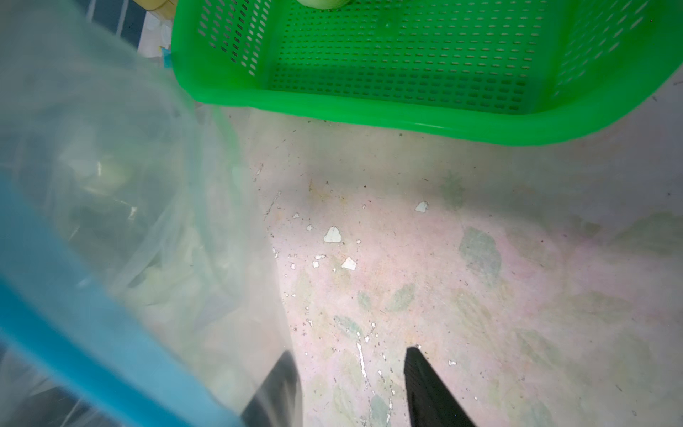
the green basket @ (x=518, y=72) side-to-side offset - right by 151 mm
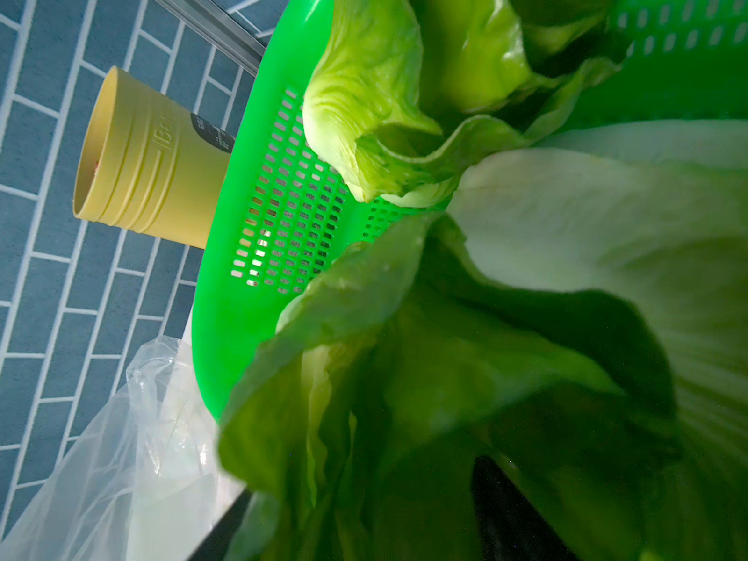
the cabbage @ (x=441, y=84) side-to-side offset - right by 23 mm
